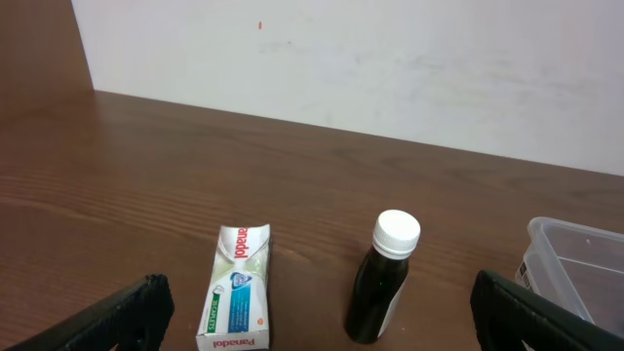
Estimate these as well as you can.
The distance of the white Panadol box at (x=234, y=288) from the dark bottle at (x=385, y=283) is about 11.8 centimeters.
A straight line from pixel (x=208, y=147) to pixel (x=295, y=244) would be 25.9 centimeters long.
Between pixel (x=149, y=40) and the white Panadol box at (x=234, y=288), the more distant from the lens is pixel (x=149, y=40).
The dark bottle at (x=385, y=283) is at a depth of 22.3 centimeters.
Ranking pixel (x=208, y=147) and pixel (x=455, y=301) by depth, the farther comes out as pixel (x=208, y=147).
